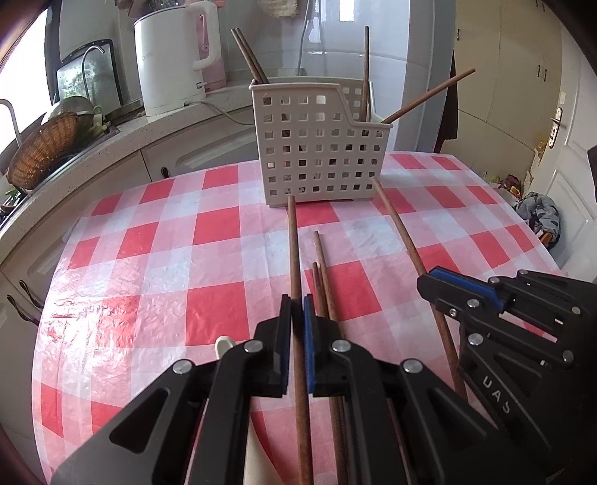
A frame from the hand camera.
- distance camera to the spot at x=173, y=349: 15.6 cm
- the perforated basket depth value: 22.8 cm
- checked tablecloth (x, y): x=168, y=261
